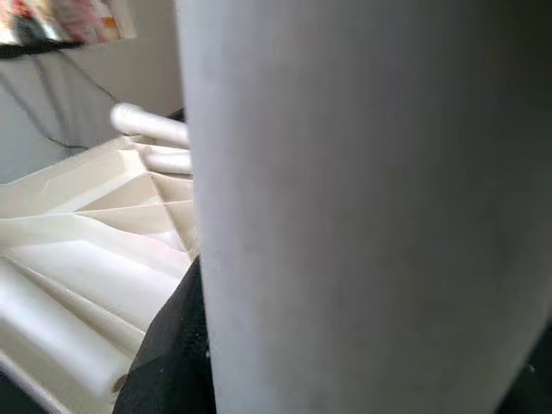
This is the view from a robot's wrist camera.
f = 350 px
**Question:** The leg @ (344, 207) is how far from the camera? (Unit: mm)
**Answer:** 48 mm

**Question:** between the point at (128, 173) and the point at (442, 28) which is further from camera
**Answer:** the point at (128, 173)

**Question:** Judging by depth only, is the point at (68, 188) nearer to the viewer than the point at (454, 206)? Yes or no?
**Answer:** no

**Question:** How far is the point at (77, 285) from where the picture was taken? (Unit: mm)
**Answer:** 253 mm

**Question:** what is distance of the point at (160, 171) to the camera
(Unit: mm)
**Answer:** 398 mm

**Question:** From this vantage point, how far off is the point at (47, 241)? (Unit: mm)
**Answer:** 305 mm

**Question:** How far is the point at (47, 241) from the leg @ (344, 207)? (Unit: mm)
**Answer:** 334 mm

